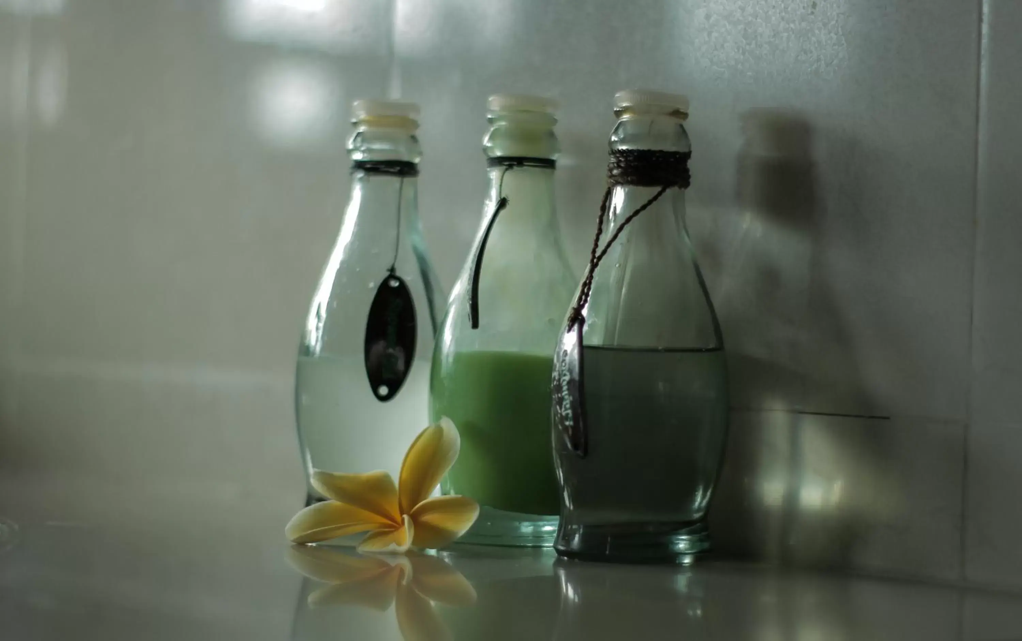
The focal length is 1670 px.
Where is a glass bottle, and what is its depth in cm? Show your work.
Location: (639, 361)
Edges: (631, 557), (651, 95)
Apparent span = √((651 − 631)² + (557 − 95)²) = 462 px
Real span ≈ 16.7 cm
Depth = focal length × real span / apparent span = 1670 × 16.7 / 462 = 60.4 cm
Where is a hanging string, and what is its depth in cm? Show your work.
Location: (638, 176)
Edges: (568, 325), (660, 151)
Apparent span = √((660 − 568)² + (325 − 151)²) = 197 px
Real span ≈ 7.2 cm
Depth = focal length × real span / apparent span = 1670 × 7.2 / 197 = 61.0 cm
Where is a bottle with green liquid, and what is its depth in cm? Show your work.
Location: (509, 333)
Edges: (497, 542), (521, 97)
Apparent span = √((521 − 497)² + (542 − 97)²) = 446 px
Real span ≈ 17.0 cm
Depth = focal length × real span / apparent span = 1670 × 17.0 / 446 = 63.7 cm
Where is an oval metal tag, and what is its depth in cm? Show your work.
Location: (570, 389)
Edges: (568, 323), (579, 457)
Apparent span = √((579 − 568)² + (457 − 323)²) = 134 px
Real span ≈ 4.8 cm
Depth = focal length × real span / apparent span = 1670 × 4.8 / 134 = 59.8 cm
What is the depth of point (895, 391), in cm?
61.1
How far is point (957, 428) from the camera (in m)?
0.600
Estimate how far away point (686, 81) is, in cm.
66.2
